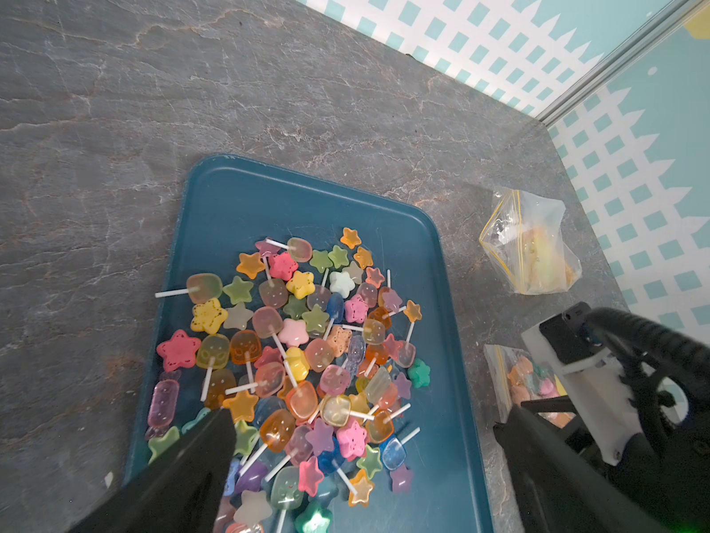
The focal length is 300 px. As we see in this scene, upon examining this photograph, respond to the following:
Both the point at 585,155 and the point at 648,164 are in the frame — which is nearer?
the point at 648,164

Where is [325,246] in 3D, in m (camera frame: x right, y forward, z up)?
(-0.028, 0.289, 0.019)

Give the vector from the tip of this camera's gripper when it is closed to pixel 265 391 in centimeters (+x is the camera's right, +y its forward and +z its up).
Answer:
(-6.5, 11.4, -3.3)

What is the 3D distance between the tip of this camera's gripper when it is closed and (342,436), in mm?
140

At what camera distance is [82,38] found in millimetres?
255

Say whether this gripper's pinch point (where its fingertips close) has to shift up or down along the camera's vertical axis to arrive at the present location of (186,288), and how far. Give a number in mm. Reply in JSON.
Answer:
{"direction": "up", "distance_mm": 34}

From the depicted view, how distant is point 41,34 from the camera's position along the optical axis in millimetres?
241

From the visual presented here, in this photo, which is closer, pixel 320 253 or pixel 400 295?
pixel 320 253

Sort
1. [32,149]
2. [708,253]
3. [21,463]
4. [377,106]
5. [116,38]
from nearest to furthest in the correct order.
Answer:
[21,463]
[32,149]
[116,38]
[377,106]
[708,253]

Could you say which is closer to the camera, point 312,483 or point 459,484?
point 312,483

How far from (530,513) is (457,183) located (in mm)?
421

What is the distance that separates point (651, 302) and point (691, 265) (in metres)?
0.090

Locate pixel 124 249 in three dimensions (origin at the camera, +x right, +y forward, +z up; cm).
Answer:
(-16.1, 21.5, 1.1)

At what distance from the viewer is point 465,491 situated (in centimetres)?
27.0

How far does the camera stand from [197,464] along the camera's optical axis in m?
0.082

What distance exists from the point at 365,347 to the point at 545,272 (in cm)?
33.3

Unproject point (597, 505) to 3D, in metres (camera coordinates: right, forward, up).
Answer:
(0.050, 0.061, -0.046)

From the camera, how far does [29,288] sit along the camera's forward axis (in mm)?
187

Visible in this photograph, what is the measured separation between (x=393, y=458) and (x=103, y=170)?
1.000 feet

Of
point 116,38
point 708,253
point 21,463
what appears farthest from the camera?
point 708,253

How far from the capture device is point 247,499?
0.190 m

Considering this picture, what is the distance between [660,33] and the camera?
560 mm

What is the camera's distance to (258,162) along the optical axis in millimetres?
276

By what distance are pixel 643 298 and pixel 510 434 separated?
0.745 m

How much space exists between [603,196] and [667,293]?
22.5cm

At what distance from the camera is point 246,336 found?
0.222 meters

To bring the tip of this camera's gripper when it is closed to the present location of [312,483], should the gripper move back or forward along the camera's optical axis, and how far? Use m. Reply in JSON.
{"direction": "forward", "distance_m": 0.110}
